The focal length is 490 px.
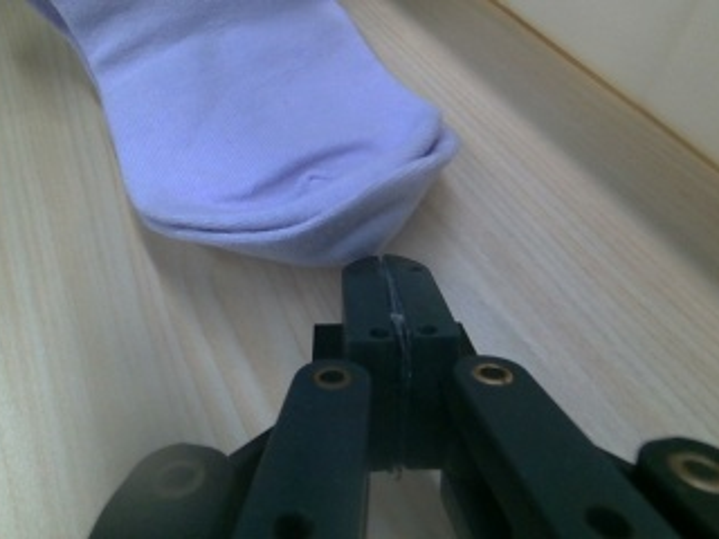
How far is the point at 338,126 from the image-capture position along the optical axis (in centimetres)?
12.8

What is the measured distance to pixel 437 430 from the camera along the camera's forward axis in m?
0.07

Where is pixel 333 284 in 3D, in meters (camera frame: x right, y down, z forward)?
(-0.007, 0.004, 0.121)

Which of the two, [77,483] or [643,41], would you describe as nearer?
[77,483]

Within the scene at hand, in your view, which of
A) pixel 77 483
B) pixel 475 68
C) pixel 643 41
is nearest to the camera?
pixel 77 483

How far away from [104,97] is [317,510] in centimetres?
15.1

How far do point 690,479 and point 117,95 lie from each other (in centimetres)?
16.6

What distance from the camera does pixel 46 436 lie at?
0.352ft

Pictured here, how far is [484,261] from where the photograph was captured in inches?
4.76

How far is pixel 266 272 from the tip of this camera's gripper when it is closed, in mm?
31

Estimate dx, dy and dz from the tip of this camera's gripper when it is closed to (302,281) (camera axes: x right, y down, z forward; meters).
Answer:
(-0.018, -0.003, 0.010)

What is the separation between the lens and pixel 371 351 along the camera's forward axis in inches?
2.74

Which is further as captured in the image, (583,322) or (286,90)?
(286,90)

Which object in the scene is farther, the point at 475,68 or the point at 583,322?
the point at 475,68

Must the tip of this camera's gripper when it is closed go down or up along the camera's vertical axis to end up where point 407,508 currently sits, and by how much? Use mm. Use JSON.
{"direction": "down", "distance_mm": 39}

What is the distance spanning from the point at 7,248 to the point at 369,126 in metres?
0.11

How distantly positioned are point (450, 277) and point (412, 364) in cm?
5.3

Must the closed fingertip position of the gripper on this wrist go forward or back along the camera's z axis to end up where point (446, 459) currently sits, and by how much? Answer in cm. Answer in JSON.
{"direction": "back", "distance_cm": 4.1}

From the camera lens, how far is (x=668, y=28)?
11.7cm

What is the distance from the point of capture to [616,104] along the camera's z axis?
0.14 meters

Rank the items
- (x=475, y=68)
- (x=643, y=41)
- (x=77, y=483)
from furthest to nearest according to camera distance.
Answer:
(x=475, y=68) > (x=643, y=41) > (x=77, y=483)

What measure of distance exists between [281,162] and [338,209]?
0.04 metres

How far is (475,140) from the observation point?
5.51 inches

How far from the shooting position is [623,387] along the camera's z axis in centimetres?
10.4

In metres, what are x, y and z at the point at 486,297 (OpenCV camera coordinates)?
(0.030, 0.007, 0.116)

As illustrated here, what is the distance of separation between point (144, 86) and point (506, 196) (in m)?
0.11

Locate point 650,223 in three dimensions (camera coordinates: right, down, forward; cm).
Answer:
(7.1, -1.1, 12.2)
